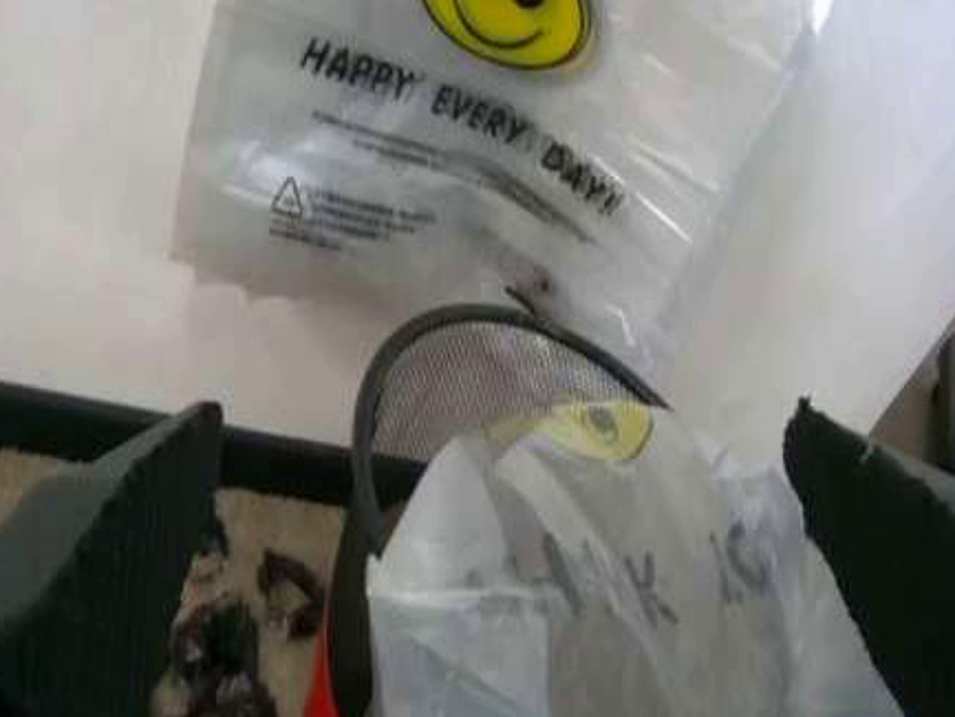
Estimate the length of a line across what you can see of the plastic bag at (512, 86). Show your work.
Actual size ~ 30.1 cm
Edges: (212, 30), (760, 134)
Apparent size = sqrt((760 - 212)**2 + (134 - 30)**2) = 558 px
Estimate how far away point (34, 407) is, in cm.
55.3
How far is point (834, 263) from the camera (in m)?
0.612
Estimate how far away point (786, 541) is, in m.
0.391
